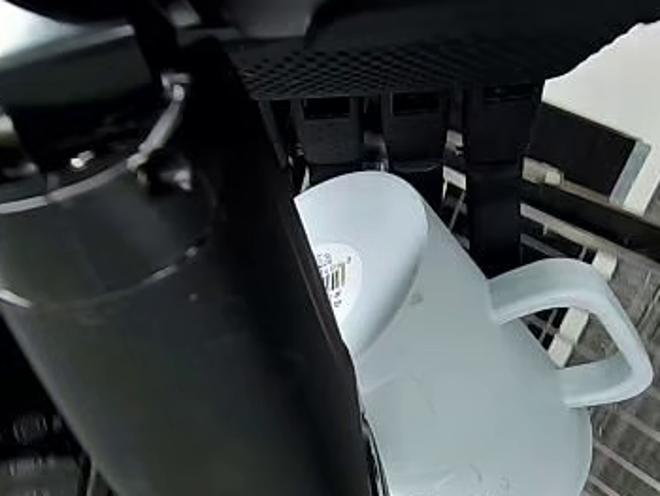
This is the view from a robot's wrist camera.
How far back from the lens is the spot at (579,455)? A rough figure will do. 7 inches
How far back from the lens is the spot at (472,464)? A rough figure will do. 6 inches
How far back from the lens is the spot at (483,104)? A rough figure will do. 5 inches
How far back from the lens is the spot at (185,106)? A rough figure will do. 2 inches
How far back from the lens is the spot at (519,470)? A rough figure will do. 6 inches
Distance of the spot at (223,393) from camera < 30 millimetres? no
